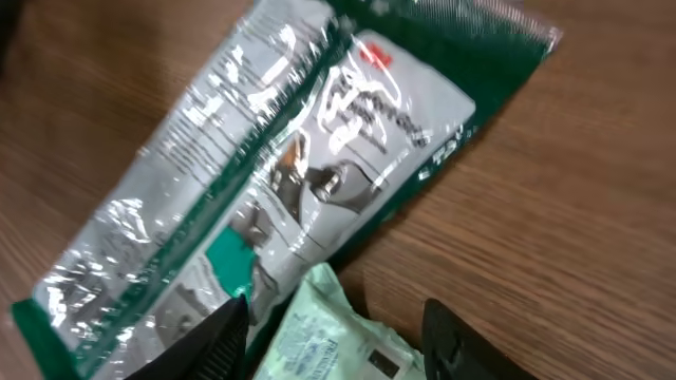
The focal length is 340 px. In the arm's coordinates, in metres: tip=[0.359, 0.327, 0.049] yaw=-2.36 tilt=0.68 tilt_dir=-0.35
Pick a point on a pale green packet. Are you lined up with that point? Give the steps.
Pale green packet: pixel (329, 338)
Where the gripper would land, going straight down: (379, 291)
Gap right in the image ≈ -0.015 m
Gap up in the image ≈ -0.017 m
Image right, in the arm's axes = (cos(yaw), sin(yaw)) = (cos(-2.36), sin(-2.36)) = (-0.710, -0.704)
Image up, in the arm's axes = (-sin(yaw), cos(yaw)) = (0.704, -0.710)
Move = gap right × image right + gap up × image up = -0.015 × (-0.710, -0.704) + (-0.017) × (0.704, -0.710) = (-0.001, 0.023) m
New position = tip + move = (0.359, 0.327) + (-0.001, 0.023) = (0.358, 0.350) m
Length of the move = √((-0.001)² + 0.023²) = 0.023 m
Lined up (within 0.02 m)? 0.023 ≥ 0.02, so no
